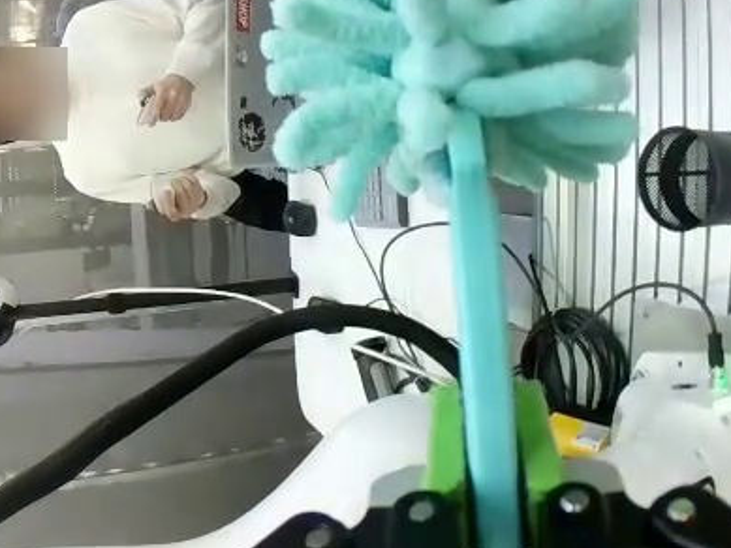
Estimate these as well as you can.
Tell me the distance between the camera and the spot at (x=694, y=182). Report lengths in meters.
0.5
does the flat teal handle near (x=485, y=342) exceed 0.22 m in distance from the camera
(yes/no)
no
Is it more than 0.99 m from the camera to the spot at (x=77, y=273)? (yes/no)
yes
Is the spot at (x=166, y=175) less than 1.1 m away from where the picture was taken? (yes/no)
no
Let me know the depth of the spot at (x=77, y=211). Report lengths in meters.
2.3
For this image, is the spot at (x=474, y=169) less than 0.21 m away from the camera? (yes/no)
yes
